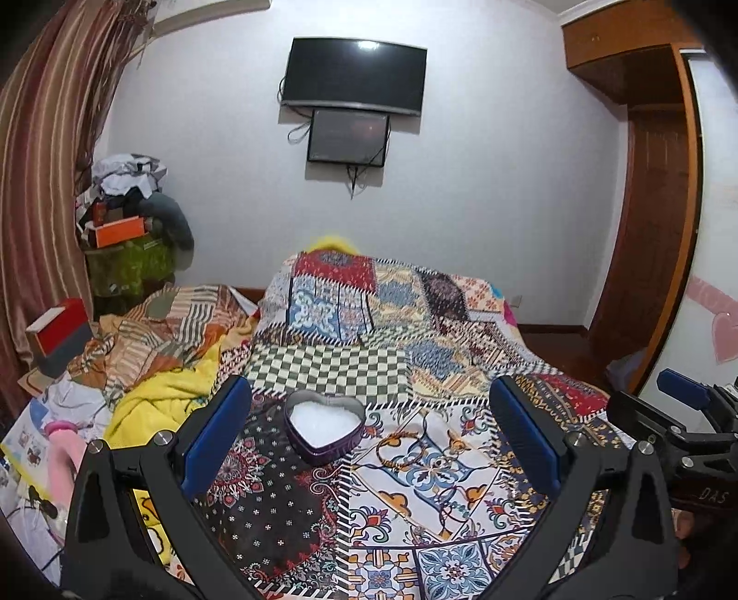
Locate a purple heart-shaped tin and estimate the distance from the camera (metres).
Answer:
[322,426], 0.309 metres

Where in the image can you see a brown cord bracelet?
[401,445]

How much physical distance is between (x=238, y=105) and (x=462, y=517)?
1810 mm

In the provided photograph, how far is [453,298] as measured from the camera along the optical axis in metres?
0.852

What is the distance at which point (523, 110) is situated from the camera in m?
1.279

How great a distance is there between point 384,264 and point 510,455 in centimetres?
71.2

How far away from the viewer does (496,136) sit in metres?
1.353

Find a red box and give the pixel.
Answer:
[60,333]

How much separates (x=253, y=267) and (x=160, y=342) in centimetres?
95.4

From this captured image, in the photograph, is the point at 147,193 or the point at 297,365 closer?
the point at 297,365

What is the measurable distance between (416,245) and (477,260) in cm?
41.0

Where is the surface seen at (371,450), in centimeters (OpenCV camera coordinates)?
(0.1, 18.1, 30.3)

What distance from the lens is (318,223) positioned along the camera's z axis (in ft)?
4.935

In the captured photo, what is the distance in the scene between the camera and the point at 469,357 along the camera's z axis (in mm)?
563

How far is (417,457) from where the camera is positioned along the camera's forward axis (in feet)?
0.974

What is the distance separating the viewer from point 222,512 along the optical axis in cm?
19.7

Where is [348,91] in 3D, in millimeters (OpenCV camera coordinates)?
(-112, -1050, 1166)

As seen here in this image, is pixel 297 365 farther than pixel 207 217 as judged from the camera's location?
No

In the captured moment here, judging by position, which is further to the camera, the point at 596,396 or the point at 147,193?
the point at 147,193

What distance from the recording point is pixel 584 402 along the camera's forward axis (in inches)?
13.46

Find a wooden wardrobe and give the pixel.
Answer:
(654, 230)

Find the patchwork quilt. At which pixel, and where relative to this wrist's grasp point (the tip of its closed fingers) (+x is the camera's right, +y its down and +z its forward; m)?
[369, 336], offset (-0.003, 0.055, 0.516)
